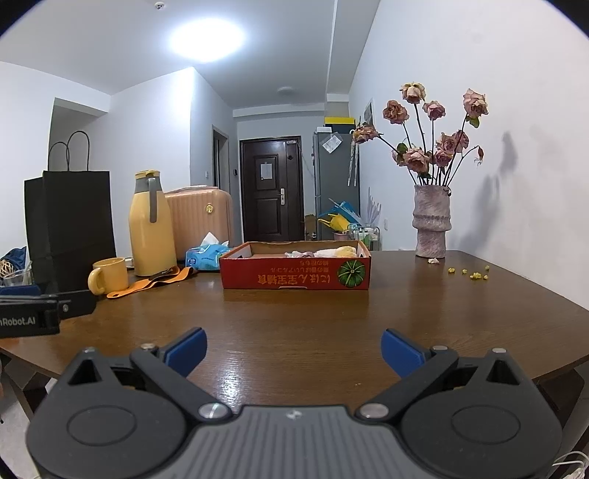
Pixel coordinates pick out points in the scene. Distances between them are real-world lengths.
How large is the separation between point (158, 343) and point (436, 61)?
1447mm

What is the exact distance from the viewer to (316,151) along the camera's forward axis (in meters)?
3.216

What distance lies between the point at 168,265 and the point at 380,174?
204.8 centimetres

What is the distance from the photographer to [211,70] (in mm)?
2763

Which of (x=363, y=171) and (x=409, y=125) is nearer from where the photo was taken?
(x=409, y=125)

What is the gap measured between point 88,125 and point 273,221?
12.305 feet

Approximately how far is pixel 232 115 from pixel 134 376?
5340 millimetres

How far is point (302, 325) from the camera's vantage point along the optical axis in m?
0.422

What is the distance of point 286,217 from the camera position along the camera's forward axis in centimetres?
514.9

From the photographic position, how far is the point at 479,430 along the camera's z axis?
1.59 inches

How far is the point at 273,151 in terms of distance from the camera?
4865 mm

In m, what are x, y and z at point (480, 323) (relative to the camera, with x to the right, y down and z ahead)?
(0.303, 0.095, 0.369)

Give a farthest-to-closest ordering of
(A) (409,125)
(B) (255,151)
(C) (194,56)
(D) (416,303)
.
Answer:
1. (B) (255,151)
2. (C) (194,56)
3. (A) (409,125)
4. (D) (416,303)

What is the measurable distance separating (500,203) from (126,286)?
1.117 meters

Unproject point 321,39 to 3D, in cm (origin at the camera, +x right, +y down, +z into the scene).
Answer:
(27.6, -243.7, 218.9)

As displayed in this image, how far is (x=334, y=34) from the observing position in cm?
188.3

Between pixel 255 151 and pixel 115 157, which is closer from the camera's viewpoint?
pixel 115 157

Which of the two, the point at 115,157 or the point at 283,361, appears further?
the point at 115,157

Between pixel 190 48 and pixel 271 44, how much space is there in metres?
0.901

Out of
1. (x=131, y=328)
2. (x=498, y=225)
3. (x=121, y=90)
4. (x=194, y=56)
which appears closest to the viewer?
(x=131, y=328)

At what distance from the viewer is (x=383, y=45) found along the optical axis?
151.8 cm

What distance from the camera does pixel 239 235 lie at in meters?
5.010

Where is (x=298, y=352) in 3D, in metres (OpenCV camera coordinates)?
(0.004, 0.112, 0.344)
